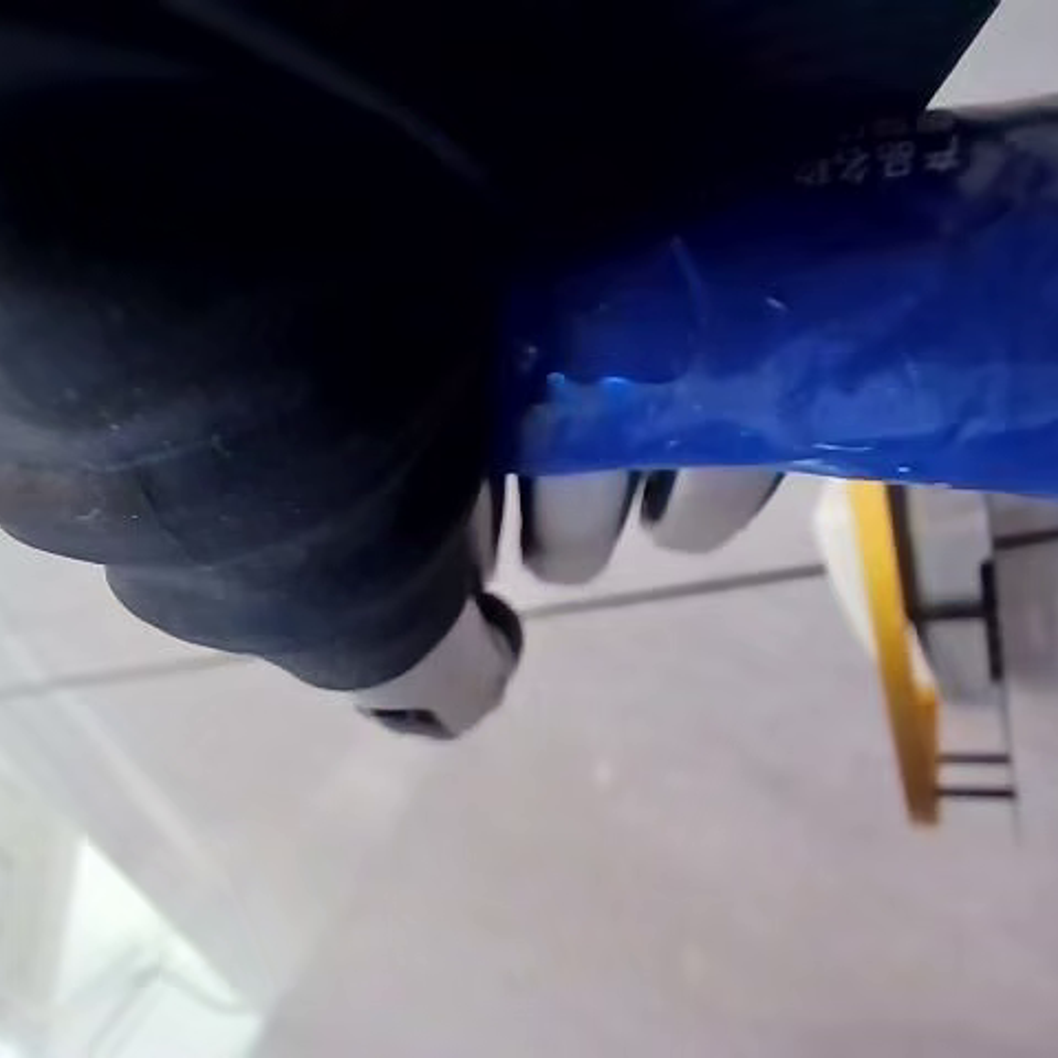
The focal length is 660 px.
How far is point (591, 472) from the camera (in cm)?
8.7
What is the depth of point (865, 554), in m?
0.245
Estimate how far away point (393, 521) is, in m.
0.074
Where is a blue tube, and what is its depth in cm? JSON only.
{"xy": [955, 298], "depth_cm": 7.0}
